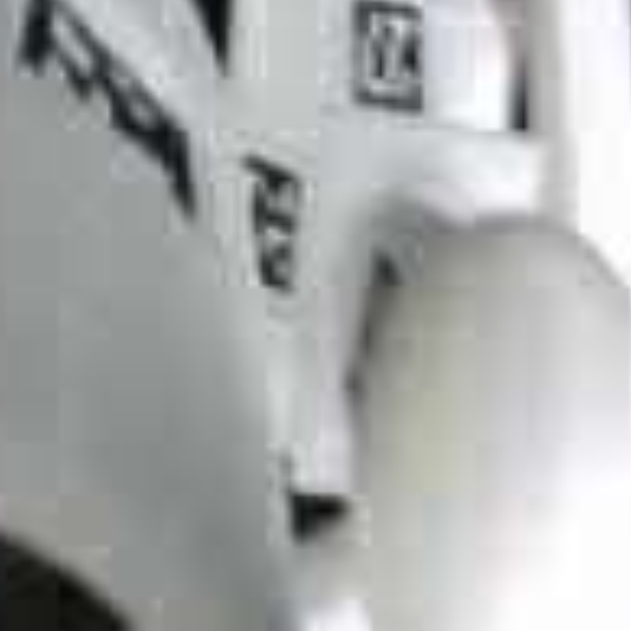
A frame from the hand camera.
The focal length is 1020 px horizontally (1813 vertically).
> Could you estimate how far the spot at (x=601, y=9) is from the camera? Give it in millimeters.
290 millimeters or so.
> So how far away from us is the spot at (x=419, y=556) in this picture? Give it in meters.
Somewhere near 0.192 meters.
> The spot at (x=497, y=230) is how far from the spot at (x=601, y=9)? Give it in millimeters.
The distance is about 110 millimeters.
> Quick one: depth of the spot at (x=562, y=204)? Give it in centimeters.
The camera is 30.4 centimeters from the spot at (x=562, y=204).
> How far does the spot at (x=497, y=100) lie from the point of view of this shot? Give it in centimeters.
30.4 centimeters or so.
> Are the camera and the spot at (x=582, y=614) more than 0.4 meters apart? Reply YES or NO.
NO
